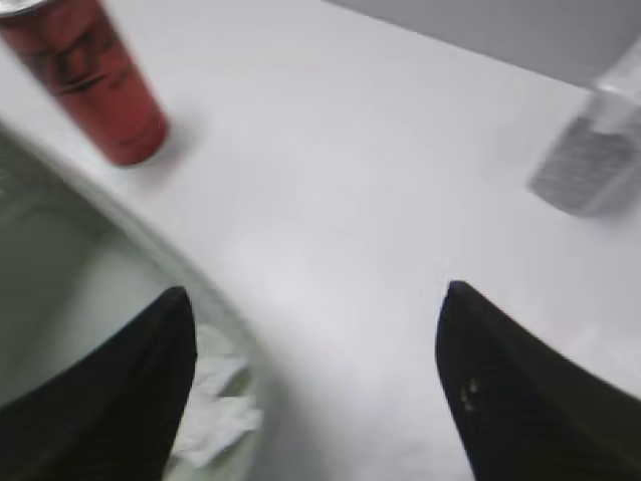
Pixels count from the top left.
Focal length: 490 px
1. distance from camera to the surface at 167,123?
35.4cm.
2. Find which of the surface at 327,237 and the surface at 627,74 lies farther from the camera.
The surface at 327,237.
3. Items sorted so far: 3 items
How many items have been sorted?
3 items have been sorted so far.
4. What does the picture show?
Two dark gripper fingers are over a white surface with a red can, a greyish see-through object, and a grey-green bin-like container holding something white and crumpled.
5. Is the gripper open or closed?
The gripper is open.
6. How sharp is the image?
Blurry and low in detail.
